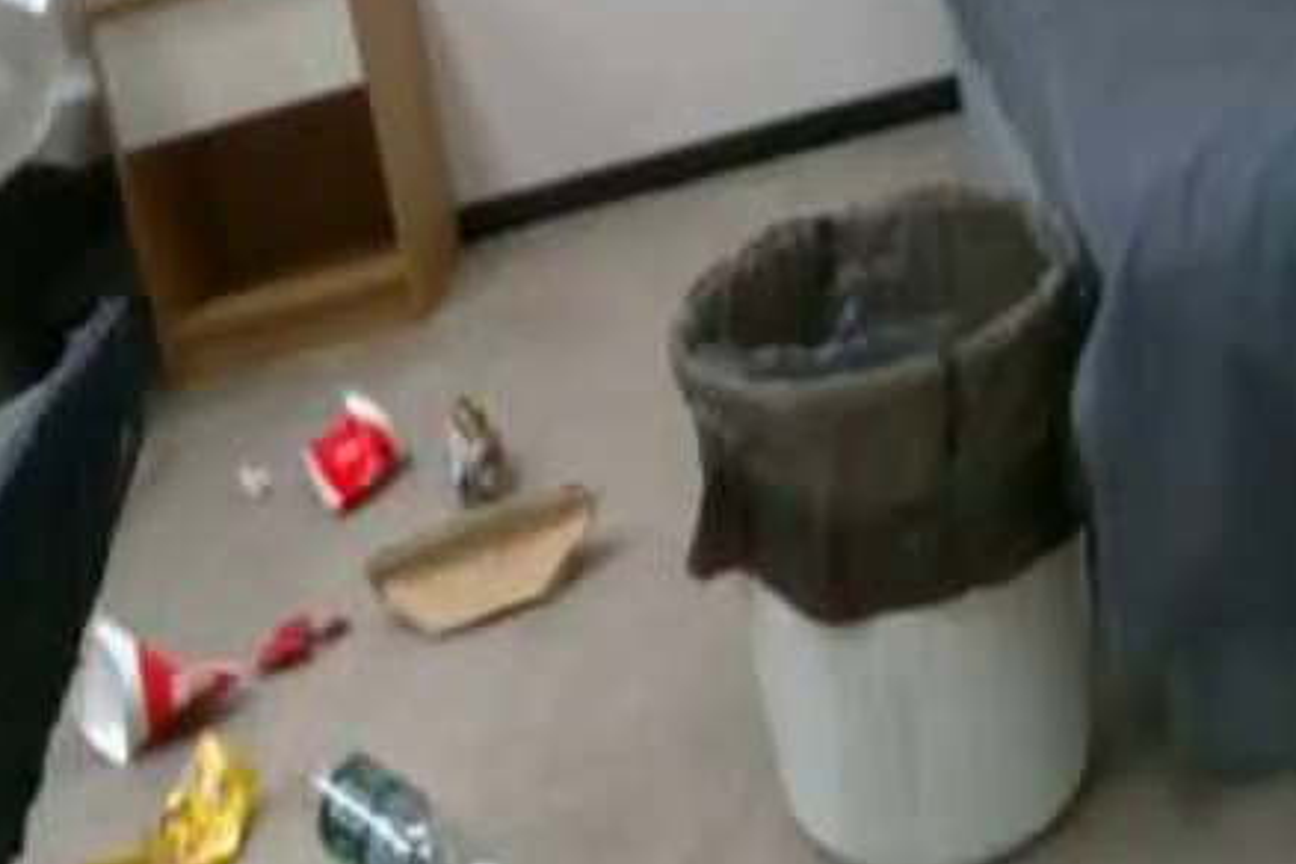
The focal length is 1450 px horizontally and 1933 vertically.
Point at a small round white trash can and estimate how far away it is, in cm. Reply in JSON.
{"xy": [936, 720], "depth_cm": 81.9}
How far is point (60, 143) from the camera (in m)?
1.915
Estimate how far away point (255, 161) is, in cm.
217.5
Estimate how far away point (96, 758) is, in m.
1.241
